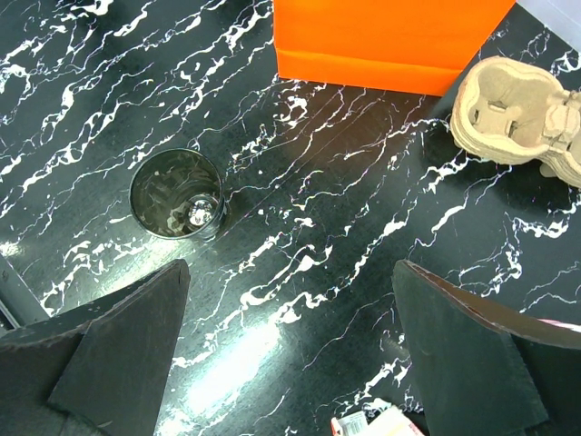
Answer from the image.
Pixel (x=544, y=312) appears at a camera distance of 0.398 m.
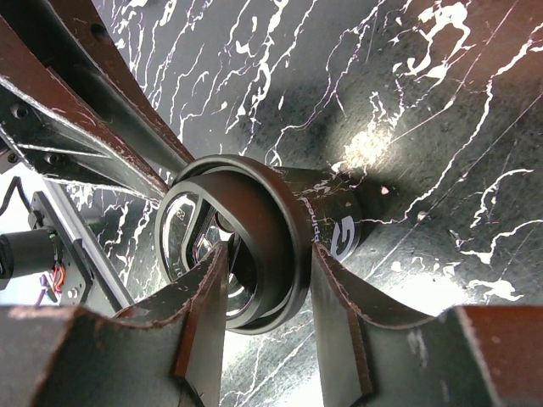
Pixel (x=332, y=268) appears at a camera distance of 0.110 m.
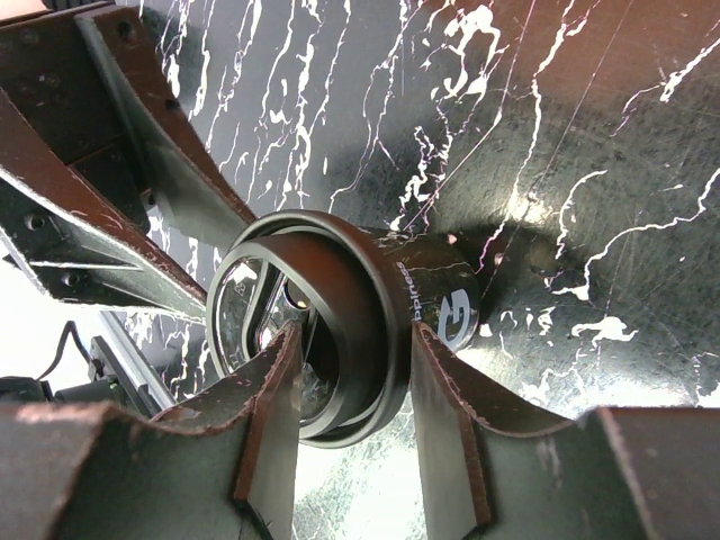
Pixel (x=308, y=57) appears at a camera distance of 0.283 m.
